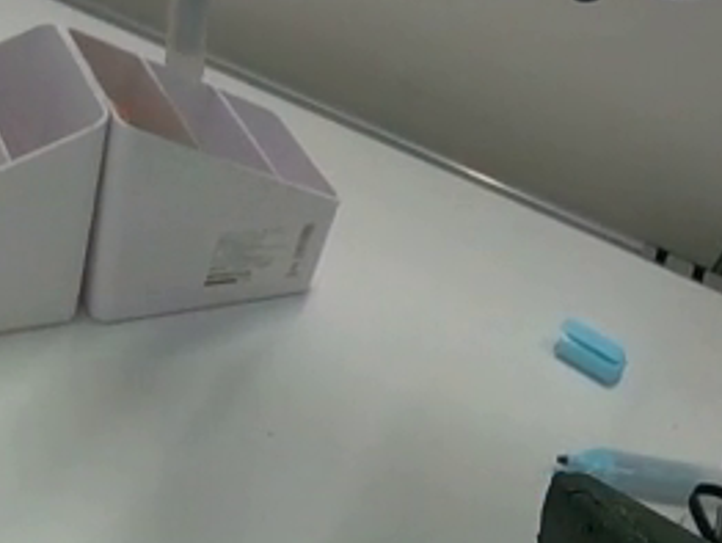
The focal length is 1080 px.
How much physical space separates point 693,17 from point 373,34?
23.6cm

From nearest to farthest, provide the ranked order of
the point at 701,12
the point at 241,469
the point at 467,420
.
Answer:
the point at 241,469, the point at 467,420, the point at 701,12

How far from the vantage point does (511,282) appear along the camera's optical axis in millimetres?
729

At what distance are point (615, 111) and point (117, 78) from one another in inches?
16.24

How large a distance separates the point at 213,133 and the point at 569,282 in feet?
0.906

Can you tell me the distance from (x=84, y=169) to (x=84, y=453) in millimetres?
139

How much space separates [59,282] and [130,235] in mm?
47

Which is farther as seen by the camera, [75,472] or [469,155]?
[469,155]

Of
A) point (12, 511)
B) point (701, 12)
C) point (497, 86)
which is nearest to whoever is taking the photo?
point (12, 511)

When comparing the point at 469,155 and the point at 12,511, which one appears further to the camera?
the point at 469,155

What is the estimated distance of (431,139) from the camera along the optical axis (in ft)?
2.970

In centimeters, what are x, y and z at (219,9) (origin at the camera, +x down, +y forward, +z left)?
(-21.6, 90.8, 11.9)

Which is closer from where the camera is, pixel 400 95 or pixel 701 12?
pixel 701 12

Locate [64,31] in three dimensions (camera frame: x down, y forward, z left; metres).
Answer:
(-0.124, 0.558, 0.154)

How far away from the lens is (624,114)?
83.9 cm

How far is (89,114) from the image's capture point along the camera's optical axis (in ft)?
1.709

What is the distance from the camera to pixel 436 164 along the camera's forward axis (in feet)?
2.771

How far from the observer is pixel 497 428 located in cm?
61.7

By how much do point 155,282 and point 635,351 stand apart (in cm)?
31.6

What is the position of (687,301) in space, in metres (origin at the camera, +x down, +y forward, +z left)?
(0.022, 0.768, -0.224)

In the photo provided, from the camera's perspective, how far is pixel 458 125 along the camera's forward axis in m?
0.889

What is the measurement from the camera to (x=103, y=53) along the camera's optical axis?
22.75 inches

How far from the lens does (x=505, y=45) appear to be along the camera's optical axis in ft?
2.763
